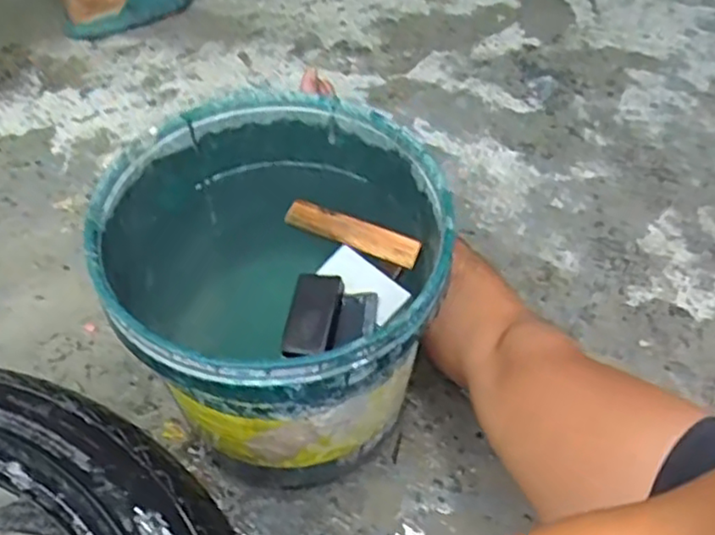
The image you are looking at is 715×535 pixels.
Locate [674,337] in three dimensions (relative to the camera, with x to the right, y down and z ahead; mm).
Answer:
(414, 91, 876)

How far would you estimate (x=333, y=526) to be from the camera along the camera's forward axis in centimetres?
72.5

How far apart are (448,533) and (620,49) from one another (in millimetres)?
970

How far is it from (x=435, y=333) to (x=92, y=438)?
365 millimetres

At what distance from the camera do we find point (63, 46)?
4.215 ft

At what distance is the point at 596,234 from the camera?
0.978m

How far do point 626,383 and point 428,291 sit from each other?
18.4cm

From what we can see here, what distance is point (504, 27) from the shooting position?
129.1cm

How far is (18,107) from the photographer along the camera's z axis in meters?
1.172

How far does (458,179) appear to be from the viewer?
1052mm

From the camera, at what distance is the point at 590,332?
2.915 feet

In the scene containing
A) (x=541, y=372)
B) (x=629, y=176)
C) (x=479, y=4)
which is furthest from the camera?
(x=479, y=4)

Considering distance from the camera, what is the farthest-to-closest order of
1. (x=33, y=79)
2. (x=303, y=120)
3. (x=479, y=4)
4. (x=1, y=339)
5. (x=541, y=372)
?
(x=479, y=4), (x=33, y=79), (x=1, y=339), (x=303, y=120), (x=541, y=372)

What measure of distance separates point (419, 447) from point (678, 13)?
1084 mm

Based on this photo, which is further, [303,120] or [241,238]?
[241,238]

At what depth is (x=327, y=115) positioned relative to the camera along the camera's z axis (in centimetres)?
66.5

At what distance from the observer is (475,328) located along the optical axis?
705 millimetres

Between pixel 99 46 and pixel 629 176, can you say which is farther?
pixel 99 46

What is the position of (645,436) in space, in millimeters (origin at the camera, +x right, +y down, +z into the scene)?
(221, 130, 515)

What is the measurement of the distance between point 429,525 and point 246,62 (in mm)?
880

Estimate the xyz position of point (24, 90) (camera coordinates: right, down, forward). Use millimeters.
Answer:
(-594, -317, 1198)

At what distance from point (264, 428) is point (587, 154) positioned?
74.0 cm

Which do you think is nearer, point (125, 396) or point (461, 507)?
point (461, 507)
